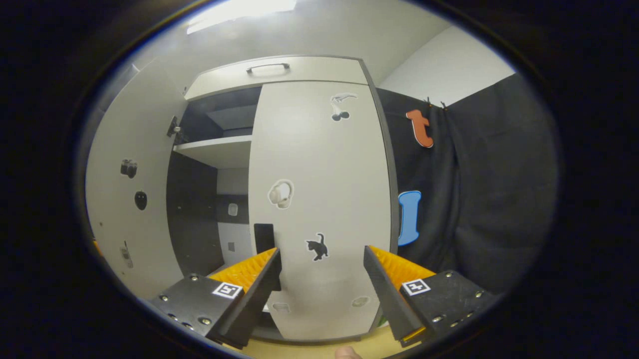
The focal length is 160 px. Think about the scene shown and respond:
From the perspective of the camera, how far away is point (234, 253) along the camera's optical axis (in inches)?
19.87

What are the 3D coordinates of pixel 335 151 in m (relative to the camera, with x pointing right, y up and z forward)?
(0.028, 0.066, 0.286)

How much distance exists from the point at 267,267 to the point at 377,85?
2.789 metres

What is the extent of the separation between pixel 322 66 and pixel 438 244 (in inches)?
43.82

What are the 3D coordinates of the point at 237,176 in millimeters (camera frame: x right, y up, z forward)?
(-303, 26, 530)

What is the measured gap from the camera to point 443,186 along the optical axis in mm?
734

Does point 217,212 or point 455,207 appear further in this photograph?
point 455,207

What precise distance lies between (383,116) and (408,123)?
62.1cm

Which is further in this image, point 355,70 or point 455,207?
point 455,207

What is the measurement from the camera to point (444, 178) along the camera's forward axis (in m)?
0.740

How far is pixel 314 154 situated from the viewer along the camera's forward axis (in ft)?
0.917

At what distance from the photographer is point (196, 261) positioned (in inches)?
12.73

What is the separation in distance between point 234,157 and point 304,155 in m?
0.267

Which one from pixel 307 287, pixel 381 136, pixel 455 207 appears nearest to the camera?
pixel 307 287

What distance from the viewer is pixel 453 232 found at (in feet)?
2.334

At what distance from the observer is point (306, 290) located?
0.800 feet

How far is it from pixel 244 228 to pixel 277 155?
0.414m

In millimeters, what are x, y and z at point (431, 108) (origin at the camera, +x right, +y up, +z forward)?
(802, 615, 840)

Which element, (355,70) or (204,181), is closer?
(355,70)

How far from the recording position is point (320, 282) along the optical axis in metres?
0.250

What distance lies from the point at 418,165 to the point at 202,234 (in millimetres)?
1025

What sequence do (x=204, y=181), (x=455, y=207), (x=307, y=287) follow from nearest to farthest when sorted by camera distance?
(x=307, y=287), (x=204, y=181), (x=455, y=207)

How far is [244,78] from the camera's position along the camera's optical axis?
289 mm
